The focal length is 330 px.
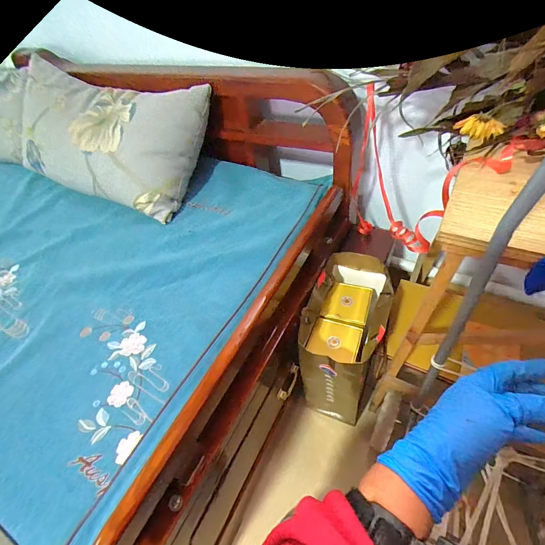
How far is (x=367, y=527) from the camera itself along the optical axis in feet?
0.800

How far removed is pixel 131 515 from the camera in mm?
364

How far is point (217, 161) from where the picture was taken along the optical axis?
0.858m

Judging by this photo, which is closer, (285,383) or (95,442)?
(95,442)

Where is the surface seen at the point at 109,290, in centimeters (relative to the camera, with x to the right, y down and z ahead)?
(-30.0, 3.3, 60.7)

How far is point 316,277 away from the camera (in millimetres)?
705

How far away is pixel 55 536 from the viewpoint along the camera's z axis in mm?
374

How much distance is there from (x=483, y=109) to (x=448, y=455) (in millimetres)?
474

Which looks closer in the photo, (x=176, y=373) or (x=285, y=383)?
(x=176, y=373)

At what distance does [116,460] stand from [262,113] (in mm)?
705

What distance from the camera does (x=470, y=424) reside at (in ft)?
0.869

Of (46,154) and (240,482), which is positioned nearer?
(240,482)

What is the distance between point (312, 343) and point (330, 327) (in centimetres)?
5.5

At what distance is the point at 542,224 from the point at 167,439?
1.635 ft

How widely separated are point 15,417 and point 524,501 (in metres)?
0.862

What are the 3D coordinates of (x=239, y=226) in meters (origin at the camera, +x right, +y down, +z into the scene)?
(-0.070, -0.098, 0.698)

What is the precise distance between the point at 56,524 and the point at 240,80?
788 mm

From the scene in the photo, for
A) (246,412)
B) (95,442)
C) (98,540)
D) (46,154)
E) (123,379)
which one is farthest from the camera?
(46,154)

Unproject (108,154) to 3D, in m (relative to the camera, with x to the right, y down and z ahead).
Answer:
(-0.356, -0.257, 0.716)

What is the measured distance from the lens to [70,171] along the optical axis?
2.989 feet

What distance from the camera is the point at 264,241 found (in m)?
0.657

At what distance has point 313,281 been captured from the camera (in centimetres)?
69.2

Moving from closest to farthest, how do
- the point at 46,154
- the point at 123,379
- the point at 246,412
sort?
1. the point at 123,379
2. the point at 246,412
3. the point at 46,154
